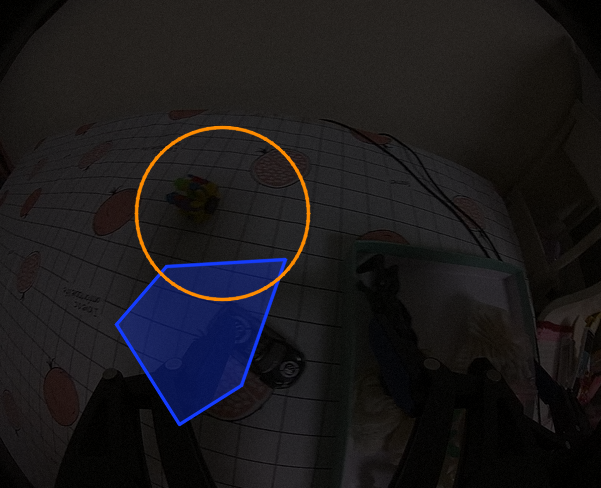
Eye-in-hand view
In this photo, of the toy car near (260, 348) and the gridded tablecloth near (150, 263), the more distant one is the gridded tablecloth.
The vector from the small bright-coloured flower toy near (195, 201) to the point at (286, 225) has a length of 8 cm.
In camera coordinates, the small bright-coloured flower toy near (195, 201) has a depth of 18 cm.
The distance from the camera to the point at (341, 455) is 10 cm.
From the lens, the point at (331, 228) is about 22 cm away.
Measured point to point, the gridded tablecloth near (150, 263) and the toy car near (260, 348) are 13 cm apart.
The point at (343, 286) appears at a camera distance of 19 cm.
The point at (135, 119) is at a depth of 30 cm.
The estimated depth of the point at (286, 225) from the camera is 21 cm.
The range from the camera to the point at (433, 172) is 29 cm.
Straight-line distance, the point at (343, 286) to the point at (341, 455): 13 cm.
